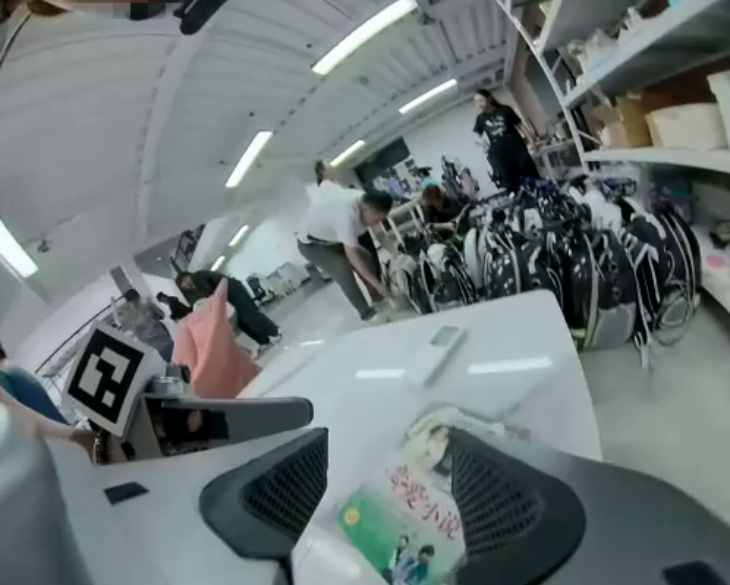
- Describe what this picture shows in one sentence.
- A wide-angle view past a gripper's two dark fingers shows a white table with printed covers and a small white device on it, in a bright room where several people stand or bend near a row of black and white bags.
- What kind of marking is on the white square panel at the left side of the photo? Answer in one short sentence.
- It has a black-and-white square fiducial marker pattern.
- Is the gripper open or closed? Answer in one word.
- Open
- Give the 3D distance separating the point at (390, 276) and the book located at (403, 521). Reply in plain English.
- ~58.2 in
